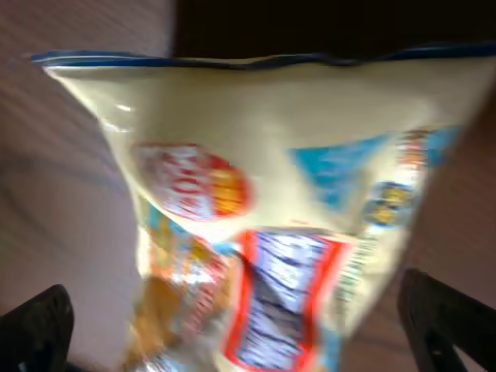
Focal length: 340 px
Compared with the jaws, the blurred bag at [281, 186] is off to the right.
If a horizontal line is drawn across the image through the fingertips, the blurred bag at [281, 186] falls above it.
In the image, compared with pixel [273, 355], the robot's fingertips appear higher.
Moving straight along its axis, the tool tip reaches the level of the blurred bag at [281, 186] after 0.045 meters.
